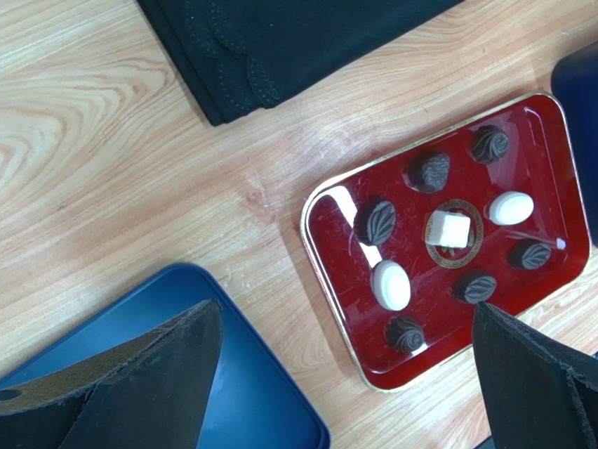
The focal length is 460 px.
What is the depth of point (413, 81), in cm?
33.5
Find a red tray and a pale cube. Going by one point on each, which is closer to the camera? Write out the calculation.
Red tray: at (547, 147), depth: about 38.8 cm
Pale cube: at (448, 229), depth: about 34.5 cm
Depths: 34.5 < 38.8
Closer: pale cube
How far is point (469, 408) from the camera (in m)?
0.406
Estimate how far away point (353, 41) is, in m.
0.299
